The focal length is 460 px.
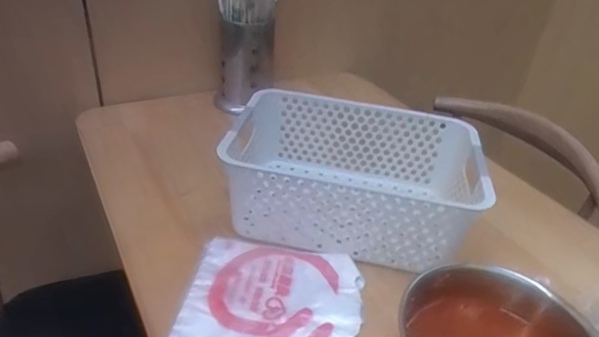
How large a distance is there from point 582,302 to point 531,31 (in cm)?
109.8

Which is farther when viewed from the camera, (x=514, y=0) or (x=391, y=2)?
(x=514, y=0)

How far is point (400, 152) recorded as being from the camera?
2.153 feet

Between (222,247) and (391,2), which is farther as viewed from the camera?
(391,2)

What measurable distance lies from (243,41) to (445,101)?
1.656 ft

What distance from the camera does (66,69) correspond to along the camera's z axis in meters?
0.76

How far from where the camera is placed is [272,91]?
63.1cm

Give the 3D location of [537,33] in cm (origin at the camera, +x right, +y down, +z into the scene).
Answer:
(69.6, -39.3, 133.2)

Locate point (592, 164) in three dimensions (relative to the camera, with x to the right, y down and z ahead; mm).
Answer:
(525, -8, 817)

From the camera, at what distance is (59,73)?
30.72 inches

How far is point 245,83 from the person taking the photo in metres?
0.82

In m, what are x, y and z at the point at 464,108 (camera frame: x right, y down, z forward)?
(0.365, -0.132, 1.010)

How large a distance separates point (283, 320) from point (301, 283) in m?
0.06

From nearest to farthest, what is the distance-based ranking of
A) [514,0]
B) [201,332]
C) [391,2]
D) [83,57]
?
[201,332]
[83,57]
[391,2]
[514,0]

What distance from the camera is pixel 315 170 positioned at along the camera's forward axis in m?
0.69

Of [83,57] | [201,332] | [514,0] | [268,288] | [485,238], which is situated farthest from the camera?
[514,0]

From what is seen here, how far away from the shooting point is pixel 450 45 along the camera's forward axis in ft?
4.31

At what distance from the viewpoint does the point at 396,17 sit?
3.810 feet

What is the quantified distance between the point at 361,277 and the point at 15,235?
1.930 feet

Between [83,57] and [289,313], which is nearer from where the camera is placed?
[289,313]

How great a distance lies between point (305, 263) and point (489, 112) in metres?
0.66

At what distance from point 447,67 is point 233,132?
995 mm

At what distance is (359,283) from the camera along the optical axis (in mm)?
512
